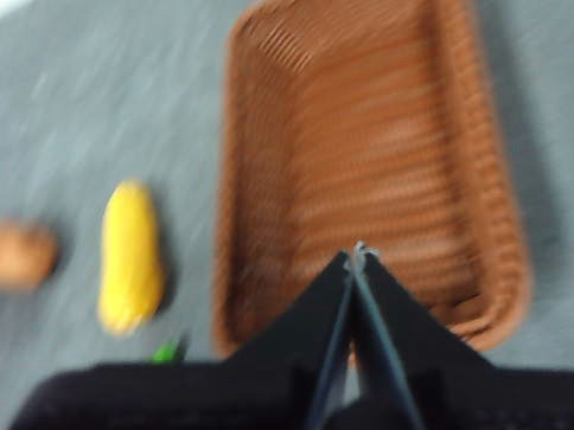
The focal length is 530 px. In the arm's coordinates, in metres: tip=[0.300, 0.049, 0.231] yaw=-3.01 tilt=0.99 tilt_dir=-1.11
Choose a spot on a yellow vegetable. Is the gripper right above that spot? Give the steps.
Yellow vegetable: pixel (132, 254)
Spot straight below the gripper: (528, 387)
Error right in the picture ≈ -0.289 m
Error up in the picture ≈ 0.111 m
Picture right, in the arm's axes = (cos(yaw), sin(yaw)) = (cos(-3.01), sin(-3.01)) = (-0.991, -0.131)
Picture up, in the arm's axes = (-sin(yaw), cos(yaw)) = (0.131, -0.991)
Move = error right × picture right + error up × picture up = -0.289 × (-0.991, -0.131) + 0.111 × (0.131, -0.991) = (0.301, -0.072) m
Target = tip + move = (0.300, 0.049) + (0.301, -0.072) = (0.601, -0.023) m
Length of the move = √(0.301² + (-0.072)²) = 0.309 m
Lined up (within 0.02 m)? 0.309 ≥ 0.02, so no
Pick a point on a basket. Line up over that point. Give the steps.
Basket: pixel (369, 139)
Spot straight below the gripper: (528, 387)
Error right in the picture ≈ -0.082 m
Error up in the picture ≈ 0.170 m
Picture right, in the arm's axes = (cos(yaw), sin(yaw)) = (cos(-3.01), sin(-3.01)) = (-0.991, -0.131)
Picture up, in the arm's axes = (-sin(yaw), cos(yaw)) = (0.131, -0.991)
Move = error right × picture right + error up × picture up = -0.082 × (-0.991, -0.131) + 0.170 × (0.131, -0.991) = (0.104, -0.158) m
Target = tip + move = (0.300, 0.049) + (0.104, -0.158) = (0.404, -0.109) m
Length of the move = √(0.104² + (-0.158)²) = 0.189 m
Lined up already (within 0.02 m)? 0.189 ≥ 0.02, so no
